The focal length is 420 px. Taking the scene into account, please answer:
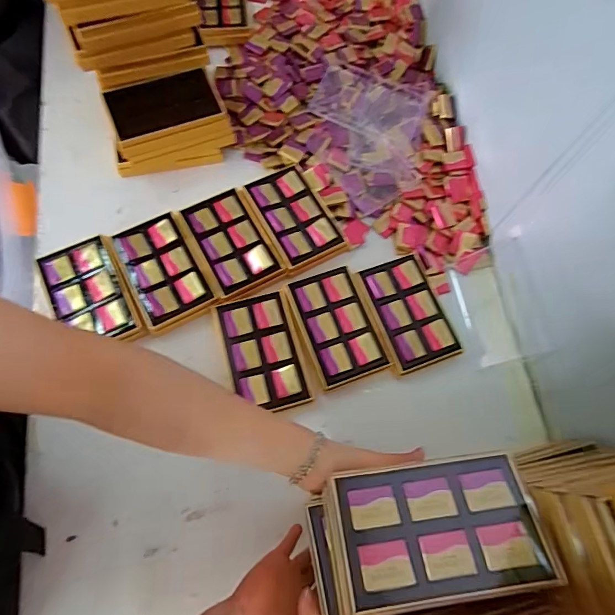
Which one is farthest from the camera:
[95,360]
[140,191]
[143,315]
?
[140,191]

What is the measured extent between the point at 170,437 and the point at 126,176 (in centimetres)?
51.2

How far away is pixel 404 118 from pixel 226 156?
31.2cm

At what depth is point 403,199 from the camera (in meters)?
0.69

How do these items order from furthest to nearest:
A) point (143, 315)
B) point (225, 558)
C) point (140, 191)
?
point (140, 191)
point (143, 315)
point (225, 558)

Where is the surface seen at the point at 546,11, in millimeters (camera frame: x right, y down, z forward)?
(408, -504, 720)

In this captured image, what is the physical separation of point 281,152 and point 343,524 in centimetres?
57.6

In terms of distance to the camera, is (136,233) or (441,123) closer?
(136,233)

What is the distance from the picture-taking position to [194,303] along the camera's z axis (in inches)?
23.92

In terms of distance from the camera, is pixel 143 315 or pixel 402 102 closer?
pixel 143 315

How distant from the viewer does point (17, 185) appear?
0.81 metres

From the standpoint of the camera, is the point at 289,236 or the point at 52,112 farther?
the point at 52,112

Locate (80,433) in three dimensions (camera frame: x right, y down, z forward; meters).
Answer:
(-0.300, 0.166, 0.559)

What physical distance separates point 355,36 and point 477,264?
499 mm

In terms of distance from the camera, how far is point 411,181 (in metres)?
0.68

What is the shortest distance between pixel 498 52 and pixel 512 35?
32 mm

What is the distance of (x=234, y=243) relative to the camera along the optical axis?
0.64 metres

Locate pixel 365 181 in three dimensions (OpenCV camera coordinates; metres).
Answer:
(0.096, -0.210, 0.703)

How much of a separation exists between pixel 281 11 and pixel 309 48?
13.2 centimetres

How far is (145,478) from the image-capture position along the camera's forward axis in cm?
55.4

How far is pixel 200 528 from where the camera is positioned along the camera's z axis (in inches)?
20.95

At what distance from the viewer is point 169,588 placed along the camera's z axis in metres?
0.50

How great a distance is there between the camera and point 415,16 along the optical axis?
792 mm
